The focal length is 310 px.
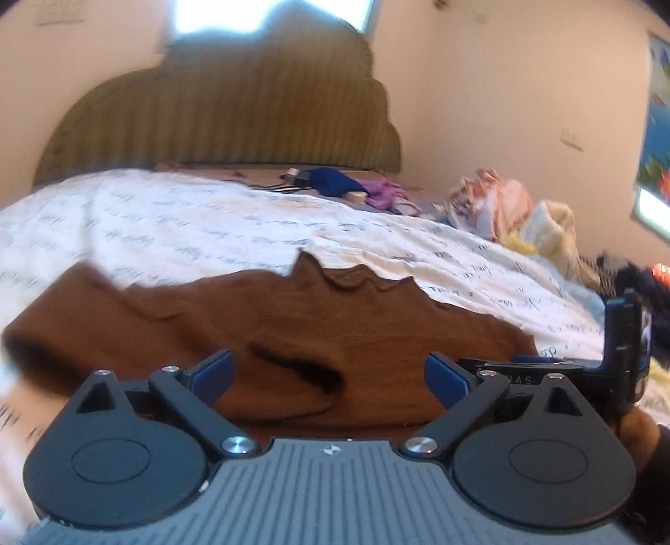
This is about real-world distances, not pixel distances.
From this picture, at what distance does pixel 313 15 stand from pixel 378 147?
96.7 cm

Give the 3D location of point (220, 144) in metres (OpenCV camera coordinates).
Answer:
(-0.400, -0.499, 1.017)

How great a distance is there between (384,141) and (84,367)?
2.051 meters

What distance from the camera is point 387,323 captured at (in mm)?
306

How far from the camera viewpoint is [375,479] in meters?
0.050

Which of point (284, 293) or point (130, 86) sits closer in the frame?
point (284, 293)

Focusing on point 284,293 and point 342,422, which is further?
point 284,293

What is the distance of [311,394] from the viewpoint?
19.1 centimetres

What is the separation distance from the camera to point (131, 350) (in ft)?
0.570

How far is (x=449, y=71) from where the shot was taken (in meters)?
1.790

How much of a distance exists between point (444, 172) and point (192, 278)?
210.1 centimetres

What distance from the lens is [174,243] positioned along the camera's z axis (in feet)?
1.110

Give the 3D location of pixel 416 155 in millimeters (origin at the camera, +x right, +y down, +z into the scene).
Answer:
(638, -934, 2133)

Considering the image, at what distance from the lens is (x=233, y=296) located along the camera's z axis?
10.74 inches

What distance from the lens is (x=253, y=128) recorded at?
43.19 inches

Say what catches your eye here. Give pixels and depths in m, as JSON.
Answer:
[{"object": "sweater", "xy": [377, 323], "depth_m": 0.304}]

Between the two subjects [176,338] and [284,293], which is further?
[284,293]

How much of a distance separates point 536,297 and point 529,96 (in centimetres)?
192.2
